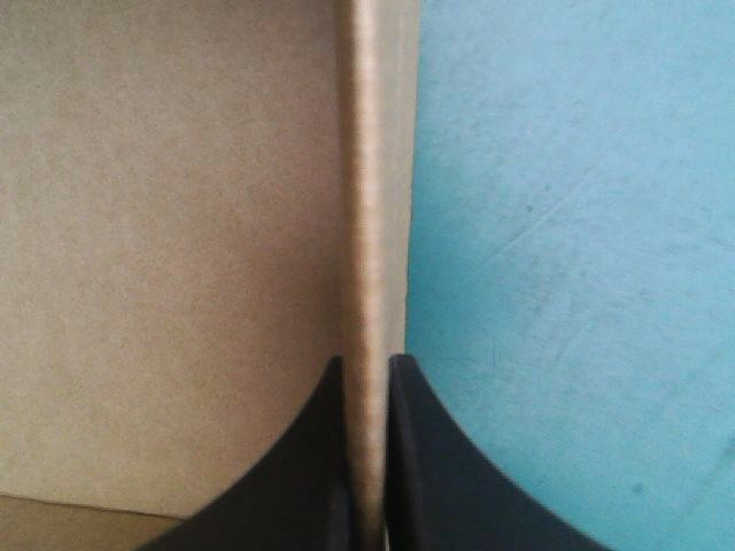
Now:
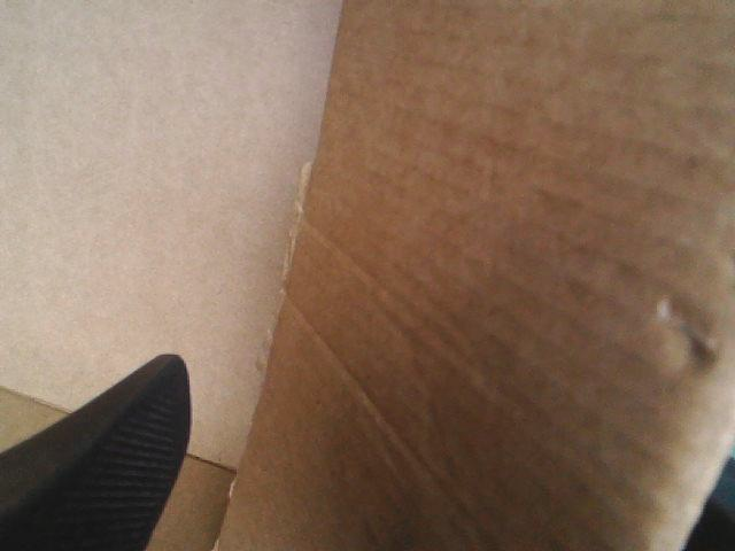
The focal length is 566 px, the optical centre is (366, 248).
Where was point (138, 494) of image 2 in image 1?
on the gripper
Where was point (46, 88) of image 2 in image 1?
out of view
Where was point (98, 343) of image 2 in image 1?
out of view
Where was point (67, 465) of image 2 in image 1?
on the gripper
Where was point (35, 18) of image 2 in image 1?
out of view
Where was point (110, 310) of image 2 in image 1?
out of view
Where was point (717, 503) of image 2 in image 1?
on the gripper
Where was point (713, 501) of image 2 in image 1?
on the gripper
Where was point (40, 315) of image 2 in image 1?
out of view
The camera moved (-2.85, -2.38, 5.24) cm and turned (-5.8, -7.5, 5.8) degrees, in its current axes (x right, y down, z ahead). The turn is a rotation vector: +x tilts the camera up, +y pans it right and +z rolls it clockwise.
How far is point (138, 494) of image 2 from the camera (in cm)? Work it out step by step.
Match in image 1: it moves with the camera, so can't triangulate
Depth ≈ 9.8 cm
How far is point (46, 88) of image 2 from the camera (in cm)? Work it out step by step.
Match in image 1: out of view, so can't triangulate
Depth ≈ 16.9 cm
